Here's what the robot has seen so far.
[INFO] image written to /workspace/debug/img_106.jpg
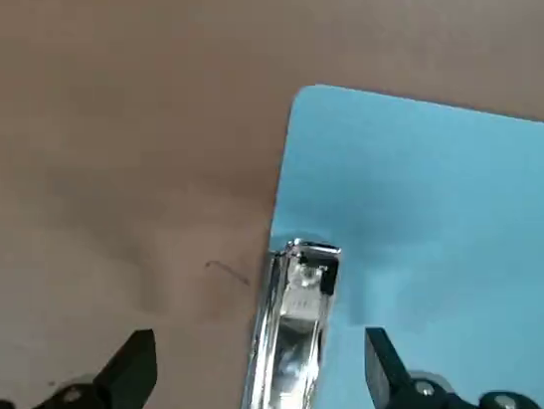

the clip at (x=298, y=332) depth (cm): 16.0
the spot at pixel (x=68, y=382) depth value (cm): 17.3
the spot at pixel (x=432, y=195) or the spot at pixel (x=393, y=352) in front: spot at pixel (x=393, y=352)
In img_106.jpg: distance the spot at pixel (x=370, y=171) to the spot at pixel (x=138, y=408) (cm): 11.6
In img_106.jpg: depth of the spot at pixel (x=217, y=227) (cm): 15.7
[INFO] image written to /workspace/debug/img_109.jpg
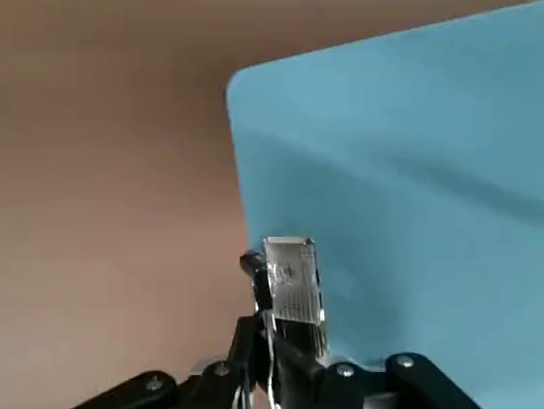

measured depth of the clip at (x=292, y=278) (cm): 15.3
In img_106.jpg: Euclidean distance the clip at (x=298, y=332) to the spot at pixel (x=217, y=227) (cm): 5.5
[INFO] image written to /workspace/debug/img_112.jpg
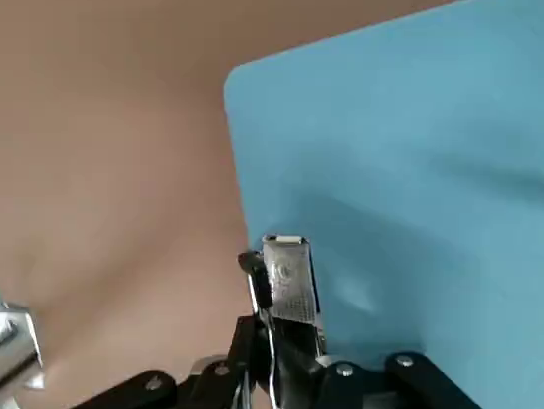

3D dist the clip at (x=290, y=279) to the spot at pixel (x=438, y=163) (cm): 5.9
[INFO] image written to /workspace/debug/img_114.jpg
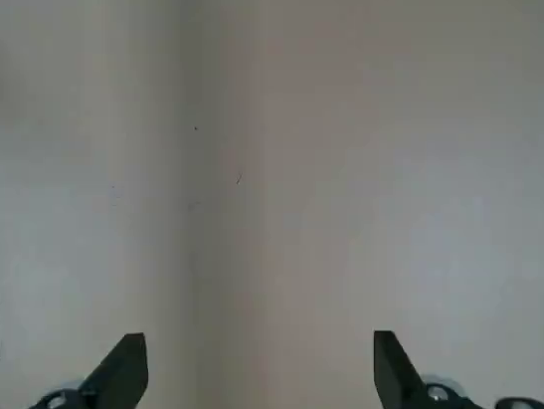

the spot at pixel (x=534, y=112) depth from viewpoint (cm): 56.0
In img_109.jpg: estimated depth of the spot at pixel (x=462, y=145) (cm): 15.5
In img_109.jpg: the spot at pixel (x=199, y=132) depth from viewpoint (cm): 32.1
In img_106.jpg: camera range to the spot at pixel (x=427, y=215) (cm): 15.2
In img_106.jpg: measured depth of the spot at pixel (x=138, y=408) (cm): 12.6
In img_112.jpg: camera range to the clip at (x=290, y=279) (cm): 12.6
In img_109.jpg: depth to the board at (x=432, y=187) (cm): 15.9
